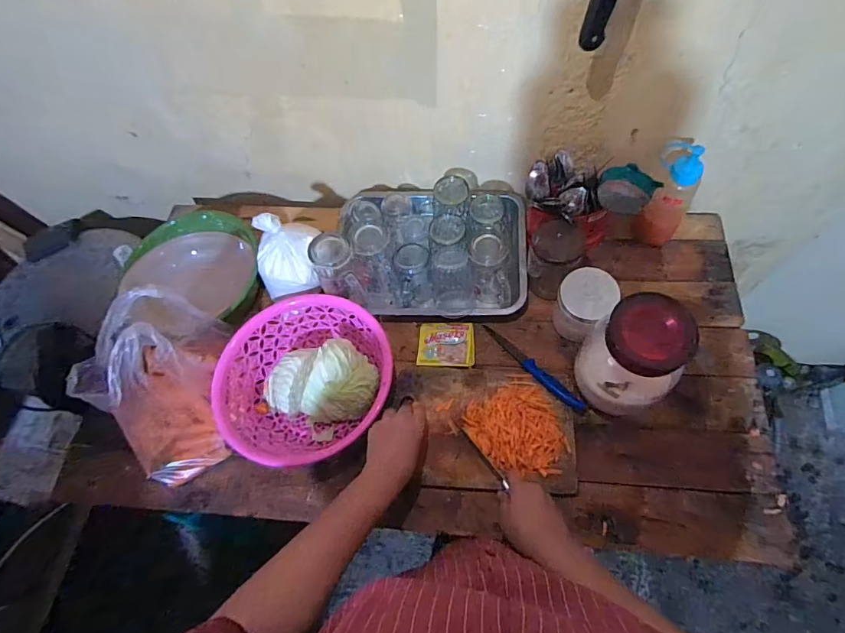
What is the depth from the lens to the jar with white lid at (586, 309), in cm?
69.0
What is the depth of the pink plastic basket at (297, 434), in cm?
68.8
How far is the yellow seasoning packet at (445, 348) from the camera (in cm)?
73.8
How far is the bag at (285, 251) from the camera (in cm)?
70.0
